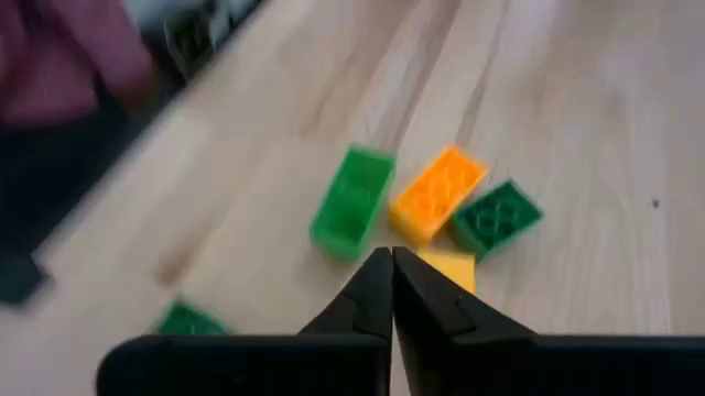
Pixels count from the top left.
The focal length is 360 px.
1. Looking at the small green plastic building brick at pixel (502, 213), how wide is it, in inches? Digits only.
1.2
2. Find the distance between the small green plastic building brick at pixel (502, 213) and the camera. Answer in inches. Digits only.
8.8
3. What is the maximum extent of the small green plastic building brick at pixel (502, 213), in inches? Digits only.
2.1
